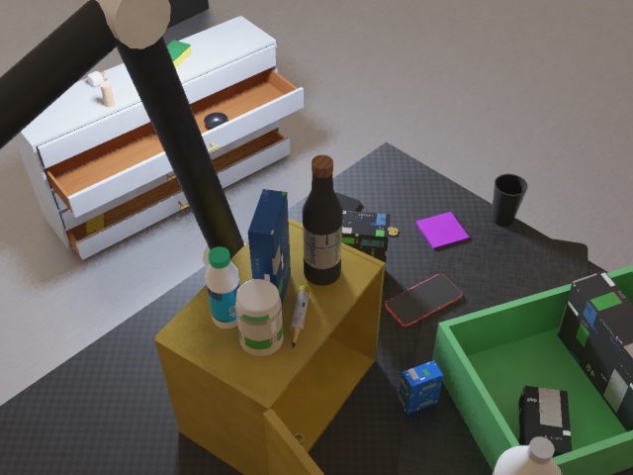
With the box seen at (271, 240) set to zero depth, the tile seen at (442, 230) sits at 0.62 m.
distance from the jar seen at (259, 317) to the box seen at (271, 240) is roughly 0.11 m
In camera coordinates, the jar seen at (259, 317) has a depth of 1.02 m.
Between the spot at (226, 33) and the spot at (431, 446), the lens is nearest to the spot at (431, 446).
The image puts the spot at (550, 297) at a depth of 1.37 m.
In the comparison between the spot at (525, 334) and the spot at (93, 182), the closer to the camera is the spot at (525, 334).
